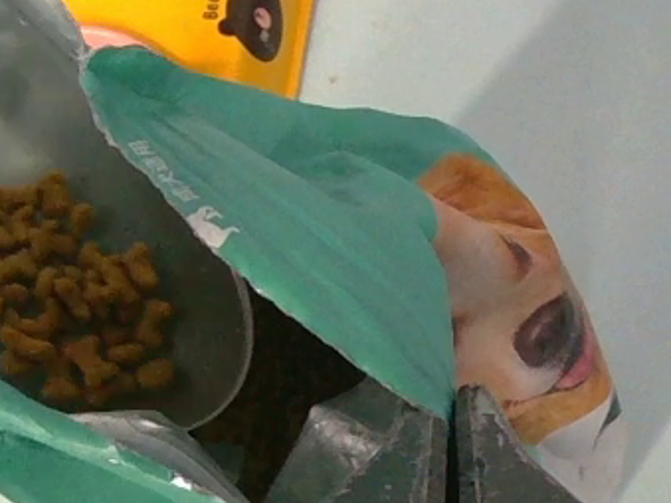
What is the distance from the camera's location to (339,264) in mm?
143

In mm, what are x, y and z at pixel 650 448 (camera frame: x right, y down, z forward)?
(181, 113, 467)

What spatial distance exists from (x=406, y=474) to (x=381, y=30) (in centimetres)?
48.4

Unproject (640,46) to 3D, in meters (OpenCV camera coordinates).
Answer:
(0.200, -0.135, 0.545)

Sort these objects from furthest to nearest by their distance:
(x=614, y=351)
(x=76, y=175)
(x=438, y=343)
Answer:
(x=614, y=351) > (x=76, y=175) > (x=438, y=343)

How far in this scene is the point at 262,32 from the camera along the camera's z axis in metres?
0.517

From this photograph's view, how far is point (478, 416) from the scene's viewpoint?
119 millimetres

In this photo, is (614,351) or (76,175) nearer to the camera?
(76,175)

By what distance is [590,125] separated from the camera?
0.529 metres

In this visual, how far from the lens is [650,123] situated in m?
0.528

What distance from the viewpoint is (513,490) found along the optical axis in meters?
0.092

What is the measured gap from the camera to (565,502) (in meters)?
0.087

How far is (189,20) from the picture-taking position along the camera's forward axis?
50.6cm

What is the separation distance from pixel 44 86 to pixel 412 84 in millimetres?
378

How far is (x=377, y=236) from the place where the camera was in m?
0.153

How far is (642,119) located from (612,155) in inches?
1.30

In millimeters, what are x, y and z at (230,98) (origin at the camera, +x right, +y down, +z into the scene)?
(-20, -30, 174)

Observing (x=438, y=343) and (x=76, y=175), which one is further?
(x=76, y=175)

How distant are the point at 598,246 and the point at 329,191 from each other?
37.9 centimetres

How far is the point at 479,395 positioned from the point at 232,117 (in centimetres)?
7.6

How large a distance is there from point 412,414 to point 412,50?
0.453 m

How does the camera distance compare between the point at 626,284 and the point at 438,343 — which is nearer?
the point at 438,343

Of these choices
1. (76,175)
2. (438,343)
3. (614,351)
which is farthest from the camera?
(614,351)
